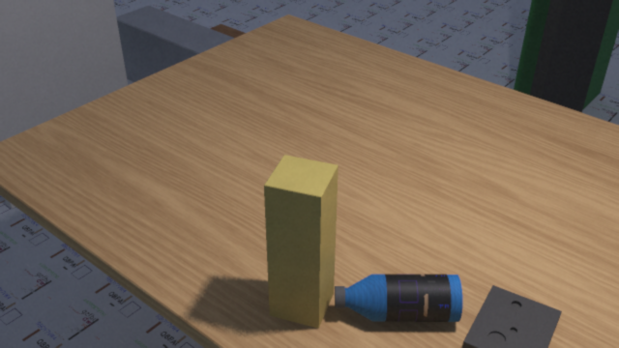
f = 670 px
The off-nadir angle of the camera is 55°.
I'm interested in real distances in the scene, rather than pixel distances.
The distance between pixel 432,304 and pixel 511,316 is 12 cm.
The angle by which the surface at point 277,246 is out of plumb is 0°.
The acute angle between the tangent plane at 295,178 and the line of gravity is 90°.
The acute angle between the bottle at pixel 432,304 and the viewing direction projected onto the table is 90°.
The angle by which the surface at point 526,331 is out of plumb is 90°.
